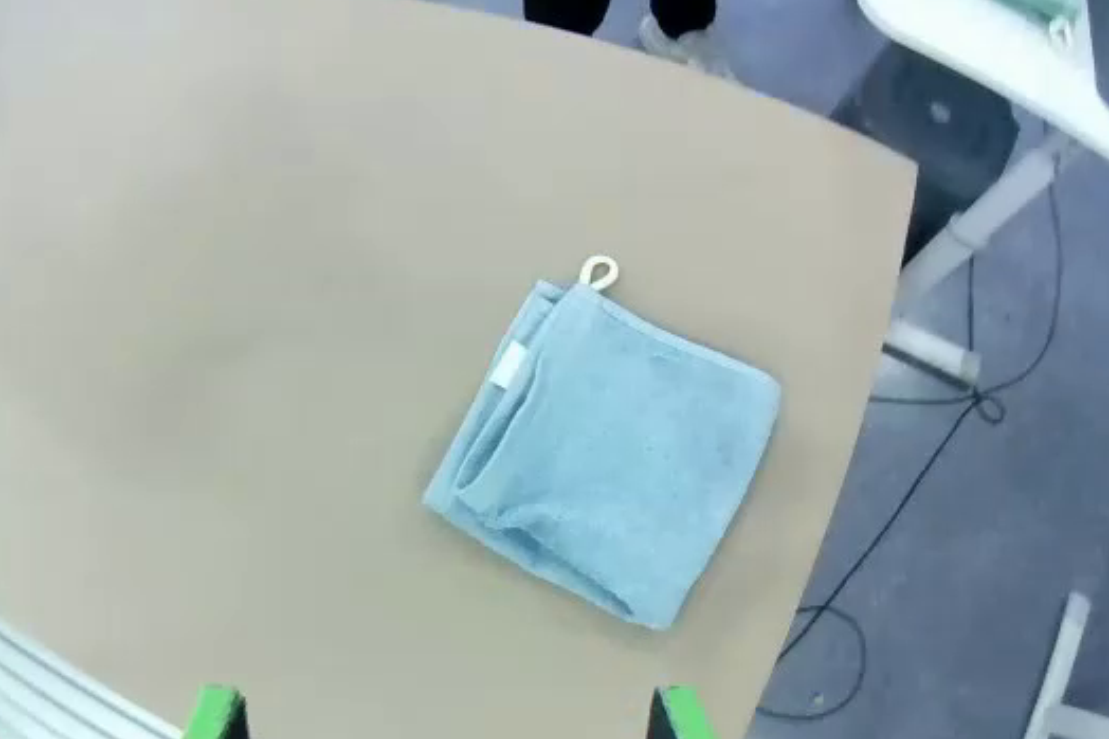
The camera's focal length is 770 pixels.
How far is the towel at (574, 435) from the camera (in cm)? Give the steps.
True span ≈ 18.2 cm
Edge pixels: (480, 387), (733, 516)
Apparent span = √((733 - 480)² + (516 - 387)²) = 284 px
Distance = focal length × true span / apparent span = 770 × 18.2 / 284 = 49.3 cm
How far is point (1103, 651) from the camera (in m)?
1.176
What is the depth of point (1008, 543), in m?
1.245
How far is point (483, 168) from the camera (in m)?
0.522
